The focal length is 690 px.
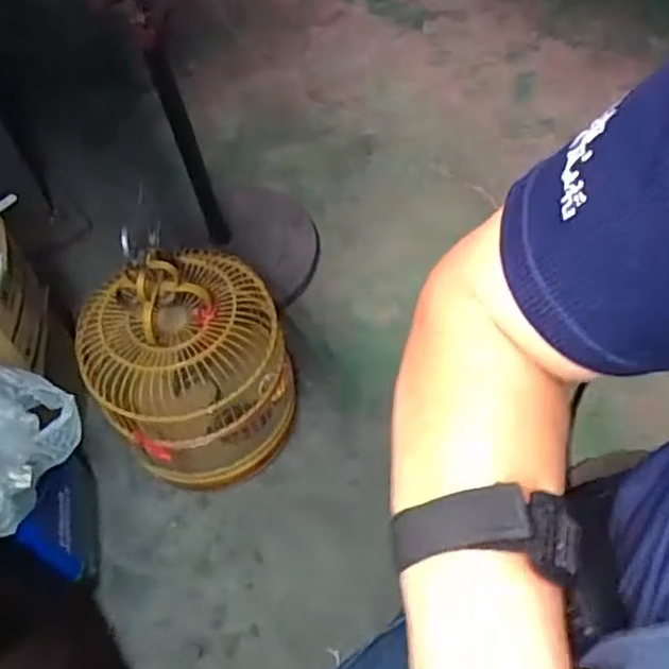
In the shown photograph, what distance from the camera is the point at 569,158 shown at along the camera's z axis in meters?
0.268

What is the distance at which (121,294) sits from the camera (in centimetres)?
109.6

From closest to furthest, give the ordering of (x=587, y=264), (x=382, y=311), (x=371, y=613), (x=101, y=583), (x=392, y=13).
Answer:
(x=587, y=264) → (x=371, y=613) → (x=101, y=583) → (x=382, y=311) → (x=392, y=13)

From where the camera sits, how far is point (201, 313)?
3.612 ft

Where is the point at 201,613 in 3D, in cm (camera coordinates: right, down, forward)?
(-22.8, 47.7, 118.4)

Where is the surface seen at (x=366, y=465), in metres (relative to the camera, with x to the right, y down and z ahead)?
(0.059, 0.237, 1.254)

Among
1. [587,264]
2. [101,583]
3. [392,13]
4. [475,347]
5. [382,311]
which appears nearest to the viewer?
[587,264]

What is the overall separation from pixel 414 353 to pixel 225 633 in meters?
0.998

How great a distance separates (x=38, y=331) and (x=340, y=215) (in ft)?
2.591

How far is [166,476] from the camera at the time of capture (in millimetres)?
1229

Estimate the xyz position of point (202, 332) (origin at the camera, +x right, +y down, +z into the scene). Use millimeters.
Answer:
(-209, -3, 1094)

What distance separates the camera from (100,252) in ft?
6.054

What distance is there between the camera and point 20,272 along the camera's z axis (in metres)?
1.190

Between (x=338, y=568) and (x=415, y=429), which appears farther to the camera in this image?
(x=338, y=568)

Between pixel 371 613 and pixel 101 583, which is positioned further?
pixel 101 583

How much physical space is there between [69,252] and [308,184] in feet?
2.133

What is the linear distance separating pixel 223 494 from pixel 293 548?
179mm

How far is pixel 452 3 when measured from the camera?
266.5 centimetres

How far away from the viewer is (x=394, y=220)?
174.0 centimetres

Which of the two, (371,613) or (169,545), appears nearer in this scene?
(371,613)

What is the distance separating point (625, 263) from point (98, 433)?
4.334ft

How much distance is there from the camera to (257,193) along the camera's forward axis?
1695 millimetres

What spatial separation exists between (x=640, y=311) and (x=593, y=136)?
69 millimetres
